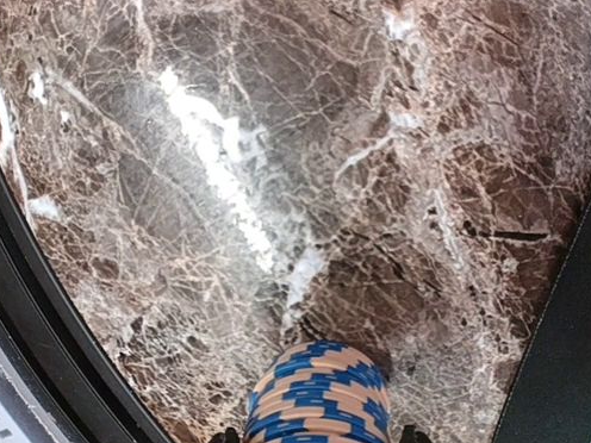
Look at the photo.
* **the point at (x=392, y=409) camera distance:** 12 centimeters
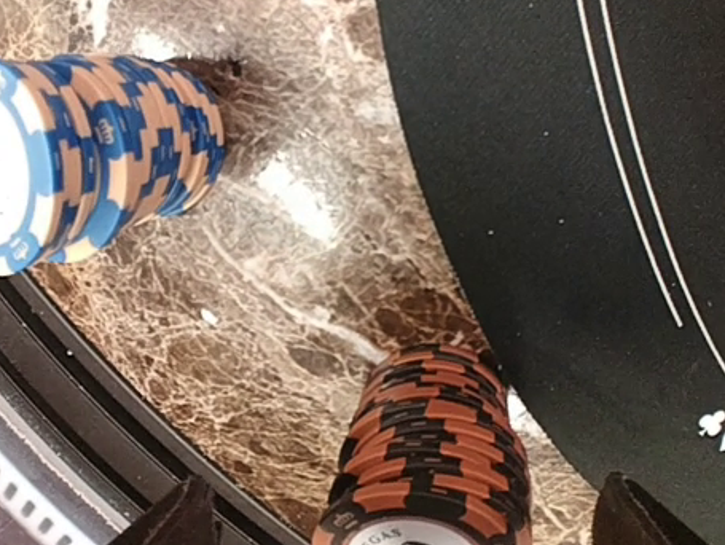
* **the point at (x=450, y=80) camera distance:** 11 centimeters
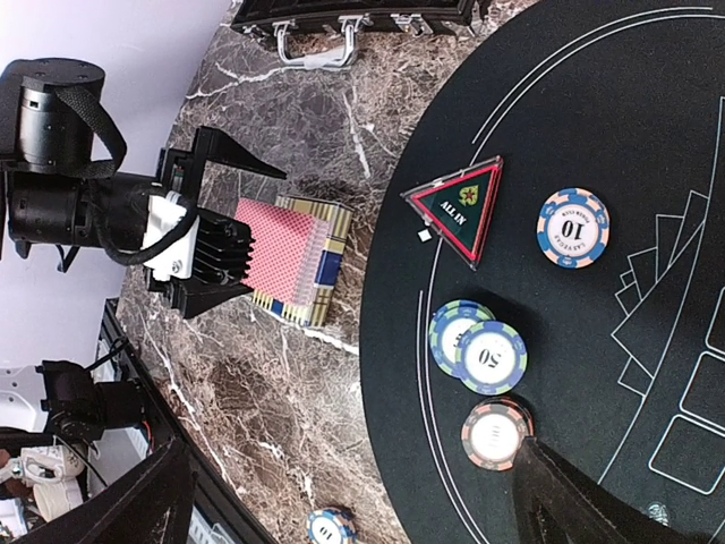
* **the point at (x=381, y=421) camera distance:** 25 centimeters
